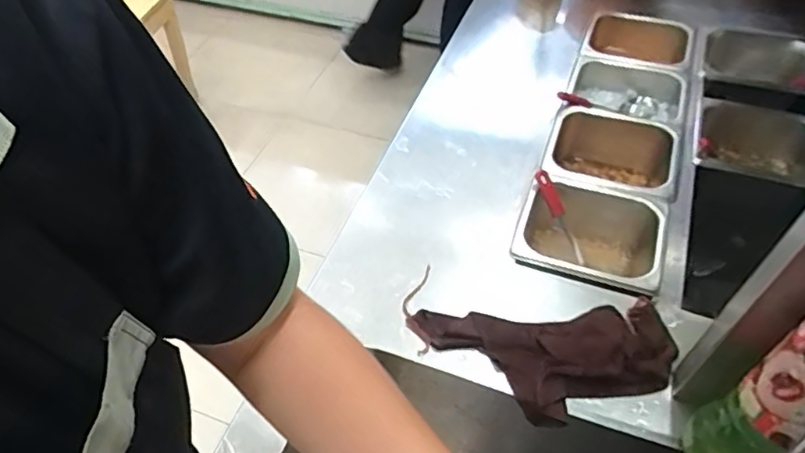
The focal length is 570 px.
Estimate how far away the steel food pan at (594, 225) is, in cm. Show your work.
Endpoints: (518, 217), (663, 252)
Physical size: about 19.3 cm
Size in the image = sqrt((663 - 518)^2 + (252 - 217)^2) = 149 px
Distance from the camera = focal length * physical size / size in the image = 570 * 19.3 / 149 = 73.8 cm
